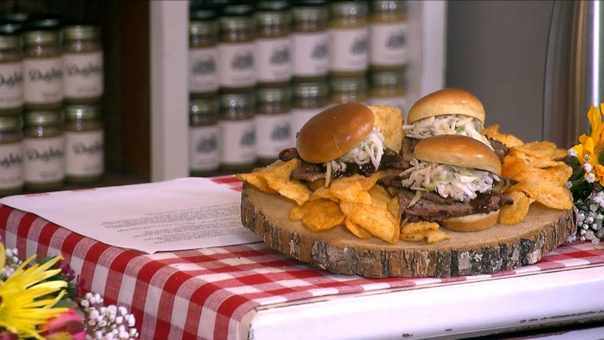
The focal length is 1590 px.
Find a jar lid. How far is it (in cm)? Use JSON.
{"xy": [43, 117], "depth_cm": 242.9}
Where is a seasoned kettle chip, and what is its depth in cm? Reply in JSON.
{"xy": [373, 220], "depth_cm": 143.4}
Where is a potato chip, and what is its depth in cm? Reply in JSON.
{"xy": [545, 192], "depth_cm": 151.4}
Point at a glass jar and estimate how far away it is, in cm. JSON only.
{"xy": [203, 54], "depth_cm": 257.2}
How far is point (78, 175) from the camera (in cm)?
248.5
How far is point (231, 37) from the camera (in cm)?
258.2
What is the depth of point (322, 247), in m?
1.44
